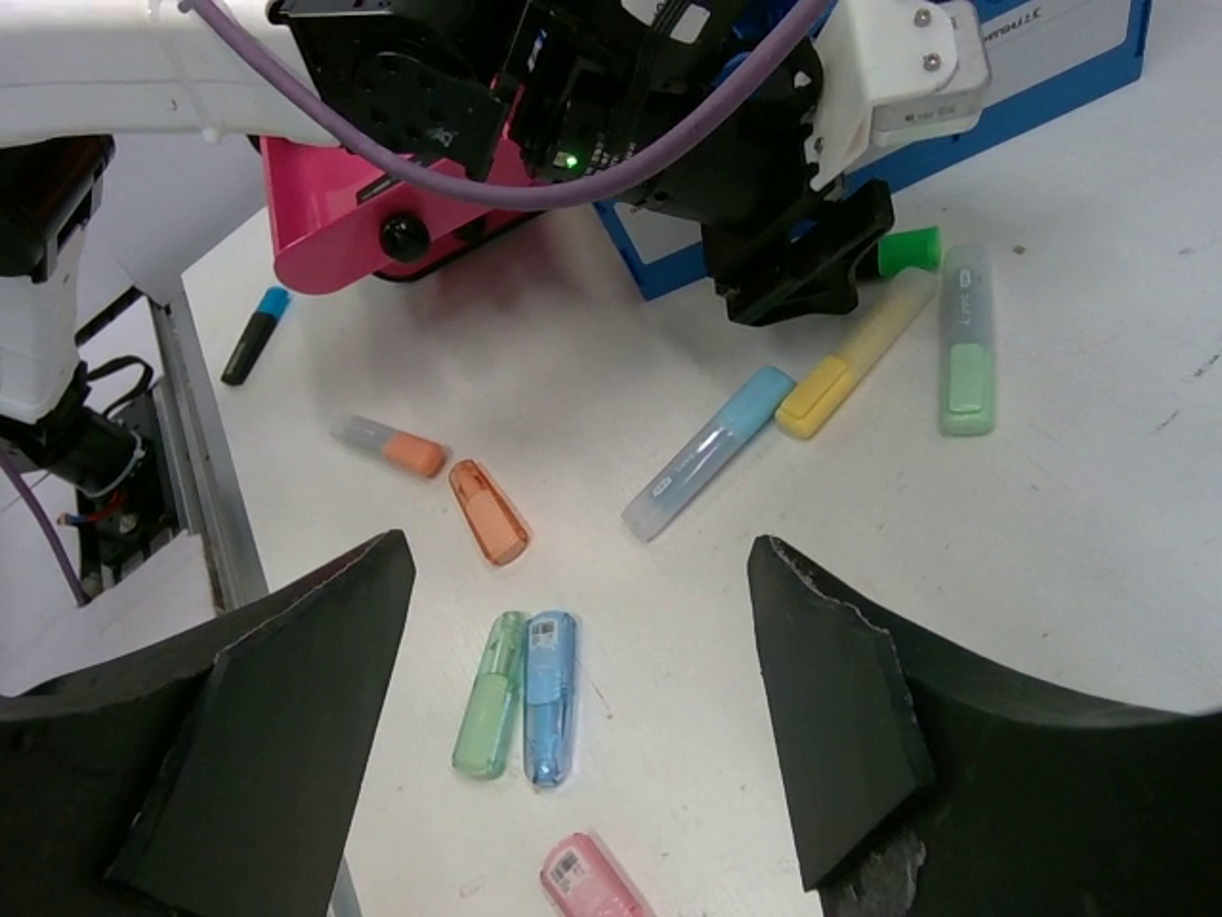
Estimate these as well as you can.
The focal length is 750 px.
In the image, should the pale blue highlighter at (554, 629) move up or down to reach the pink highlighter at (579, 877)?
down
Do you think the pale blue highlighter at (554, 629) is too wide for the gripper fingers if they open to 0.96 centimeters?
yep
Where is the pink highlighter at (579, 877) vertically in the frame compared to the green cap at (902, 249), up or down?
down
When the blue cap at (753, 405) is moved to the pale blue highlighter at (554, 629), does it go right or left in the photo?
left
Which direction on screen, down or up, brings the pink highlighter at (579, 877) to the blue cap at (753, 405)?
up
